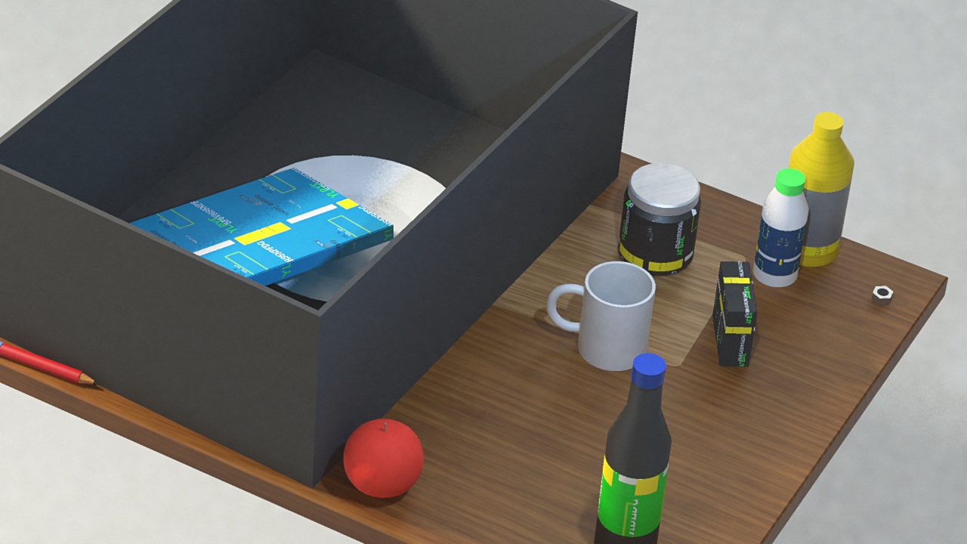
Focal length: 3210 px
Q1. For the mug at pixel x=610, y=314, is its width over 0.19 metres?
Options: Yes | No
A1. No

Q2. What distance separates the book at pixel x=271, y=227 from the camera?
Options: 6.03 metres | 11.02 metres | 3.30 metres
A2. 3.30 metres

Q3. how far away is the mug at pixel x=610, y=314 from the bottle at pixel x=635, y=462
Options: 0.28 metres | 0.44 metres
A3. 0.28 metres

